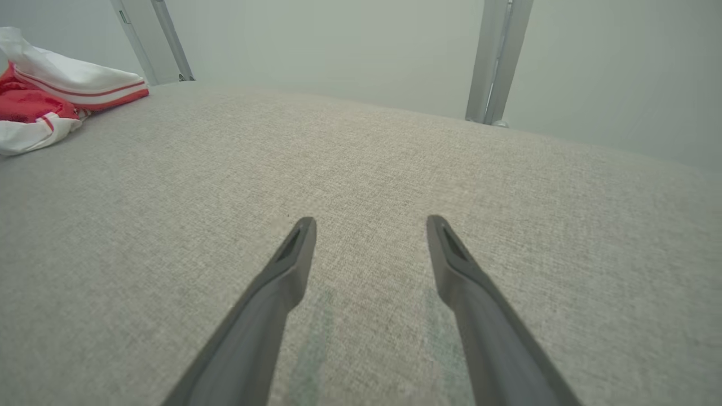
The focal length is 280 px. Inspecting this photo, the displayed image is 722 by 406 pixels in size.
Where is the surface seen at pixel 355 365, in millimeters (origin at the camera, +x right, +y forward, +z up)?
(-2, 106, -63)

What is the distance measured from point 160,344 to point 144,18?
1109 mm

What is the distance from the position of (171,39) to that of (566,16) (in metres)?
1.055

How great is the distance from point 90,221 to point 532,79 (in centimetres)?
59.4

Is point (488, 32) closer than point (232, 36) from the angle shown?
Yes

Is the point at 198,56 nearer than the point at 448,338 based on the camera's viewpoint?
No

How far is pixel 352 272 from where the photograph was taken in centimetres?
13.7

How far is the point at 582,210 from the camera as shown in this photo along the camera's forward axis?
158 millimetres

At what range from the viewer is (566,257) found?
0.438 feet

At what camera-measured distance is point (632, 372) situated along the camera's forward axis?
95 mm

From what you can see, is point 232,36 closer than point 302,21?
No

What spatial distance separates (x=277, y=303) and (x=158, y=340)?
0.278ft

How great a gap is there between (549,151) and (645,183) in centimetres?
6.2

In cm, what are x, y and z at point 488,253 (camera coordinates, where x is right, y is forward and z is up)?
(6.4, 13.8, -2.5)

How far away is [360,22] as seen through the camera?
1.775ft

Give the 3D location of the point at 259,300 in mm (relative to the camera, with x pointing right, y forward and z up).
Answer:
(-27, 73, -26)

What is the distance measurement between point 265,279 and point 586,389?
0.116m

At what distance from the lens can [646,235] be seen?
0.460ft

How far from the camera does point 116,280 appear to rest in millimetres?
143

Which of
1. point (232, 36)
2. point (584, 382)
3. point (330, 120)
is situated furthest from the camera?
point (232, 36)

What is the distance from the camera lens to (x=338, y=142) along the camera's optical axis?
0.775 feet

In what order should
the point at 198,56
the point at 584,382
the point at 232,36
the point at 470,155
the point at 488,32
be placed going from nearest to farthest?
the point at 584,382
the point at 470,155
the point at 488,32
the point at 232,36
the point at 198,56

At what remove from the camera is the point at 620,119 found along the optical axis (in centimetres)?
42.5
